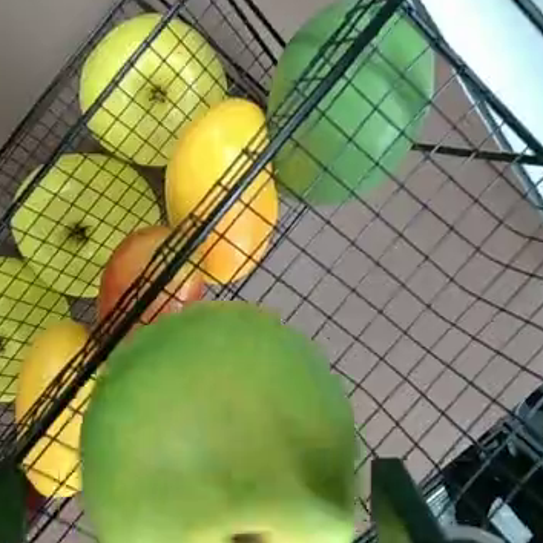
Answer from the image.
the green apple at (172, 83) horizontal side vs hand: Left.
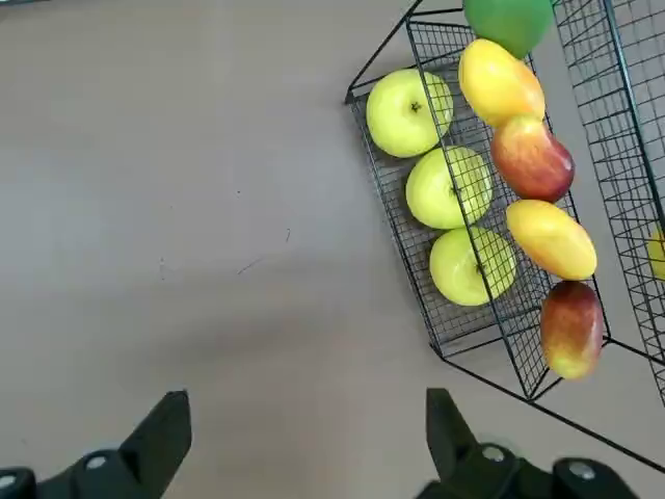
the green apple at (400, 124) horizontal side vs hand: Right.
